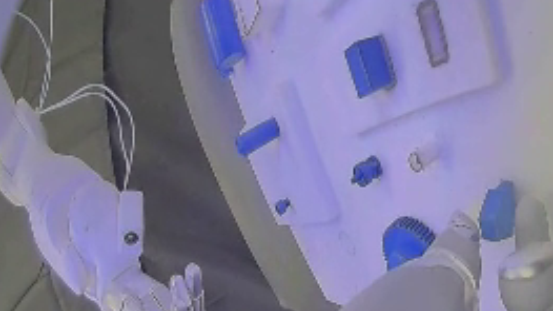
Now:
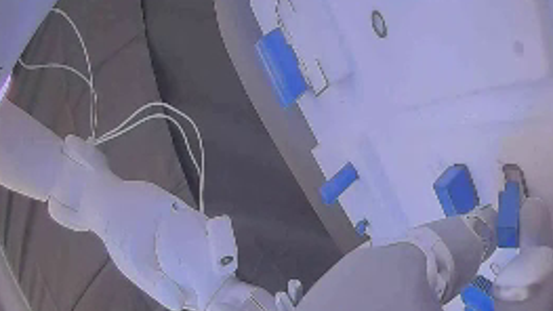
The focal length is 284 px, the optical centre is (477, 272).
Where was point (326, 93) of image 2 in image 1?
[259, 50]
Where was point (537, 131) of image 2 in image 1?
out of view
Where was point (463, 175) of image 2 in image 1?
[377, 45]
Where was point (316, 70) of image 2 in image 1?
[250, 0]
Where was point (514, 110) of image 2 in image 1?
out of view
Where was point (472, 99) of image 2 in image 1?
out of view
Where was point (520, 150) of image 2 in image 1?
out of view
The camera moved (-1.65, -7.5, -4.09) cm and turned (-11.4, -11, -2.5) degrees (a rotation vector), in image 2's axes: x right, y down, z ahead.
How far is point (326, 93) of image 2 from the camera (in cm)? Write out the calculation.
In image 1: (259, 50)
Lens distortion: too large to triangulate
Estimated depth ≈ 22.5 cm
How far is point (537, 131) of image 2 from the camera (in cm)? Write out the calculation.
In image 1: out of view, so can't triangulate
Estimated depth ≈ 10.7 cm
